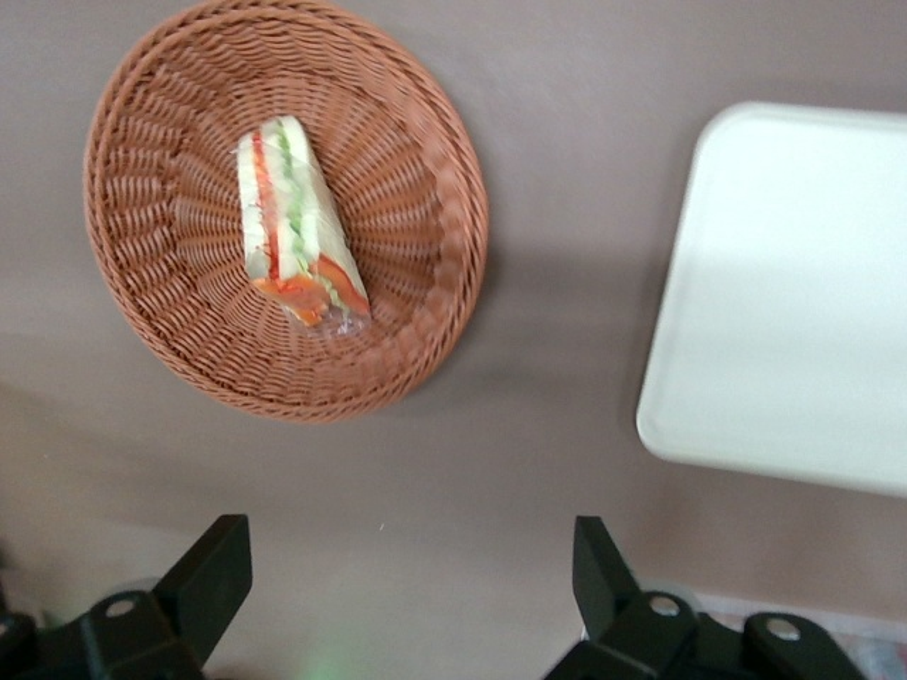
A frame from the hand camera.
Where do I need to move, side to side and up and down, to be pointing at the basket near (442, 183) in centimeters? Positive means left and down. -> -0.3, -12.9
I need the approach-axis distance from the fingertips to the sandwich near (296, 224). Report lengths in centimeters. -> 18.6
From what the wrist cam shows, up or down to be dead-on the sandwich near (296, 224)? -> up
How far forward is the basket near (442, 183), measured from the fingertips along where the gripper points in centimeters? -> 25.0
